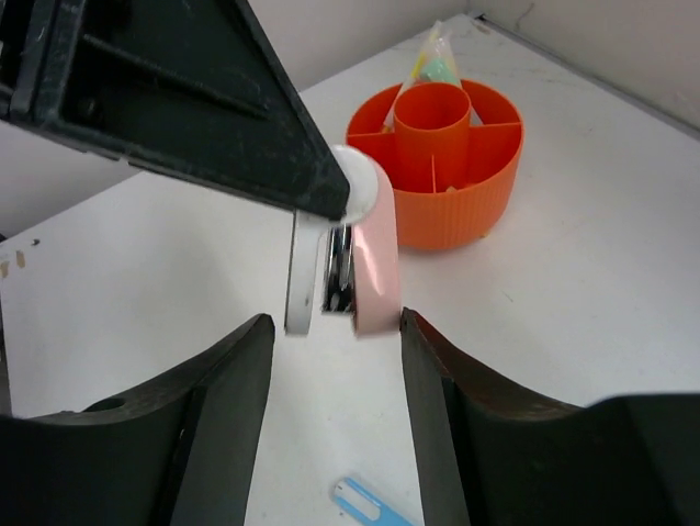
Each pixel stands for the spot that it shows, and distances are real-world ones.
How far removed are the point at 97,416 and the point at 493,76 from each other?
585mm

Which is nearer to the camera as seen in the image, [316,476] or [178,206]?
[316,476]

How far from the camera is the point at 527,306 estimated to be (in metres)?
0.364

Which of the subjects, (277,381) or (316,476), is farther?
(277,381)

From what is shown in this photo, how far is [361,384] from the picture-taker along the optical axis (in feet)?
1.146

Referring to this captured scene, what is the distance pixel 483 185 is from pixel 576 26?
1.164 ft

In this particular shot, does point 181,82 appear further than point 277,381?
No

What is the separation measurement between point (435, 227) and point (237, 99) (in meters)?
0.258

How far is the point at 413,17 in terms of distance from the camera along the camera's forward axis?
0.631m

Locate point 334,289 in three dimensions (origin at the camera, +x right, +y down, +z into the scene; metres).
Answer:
(-0.005, 0.009, 0.145)

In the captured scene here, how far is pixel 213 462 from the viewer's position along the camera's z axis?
0.274 ft

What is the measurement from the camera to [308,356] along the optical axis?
1.217 feet

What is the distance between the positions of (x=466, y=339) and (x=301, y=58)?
443 mm

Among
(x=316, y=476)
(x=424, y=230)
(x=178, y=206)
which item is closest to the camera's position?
(x=316, y=476)

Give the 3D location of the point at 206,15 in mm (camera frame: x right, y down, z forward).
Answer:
(-37, -64, 111)

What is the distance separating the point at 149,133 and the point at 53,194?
54.5 cm

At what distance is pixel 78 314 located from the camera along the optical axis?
1.429 ft

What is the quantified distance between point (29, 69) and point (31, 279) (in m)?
0.477

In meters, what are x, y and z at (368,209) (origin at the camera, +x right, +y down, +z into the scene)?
(0.006, -0.018, 0.142)

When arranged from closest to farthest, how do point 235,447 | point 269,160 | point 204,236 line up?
point 235,447, point 269,160, point 204,236

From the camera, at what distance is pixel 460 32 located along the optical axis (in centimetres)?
60.8

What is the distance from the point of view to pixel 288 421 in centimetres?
34.2

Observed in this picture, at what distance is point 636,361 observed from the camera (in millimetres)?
324
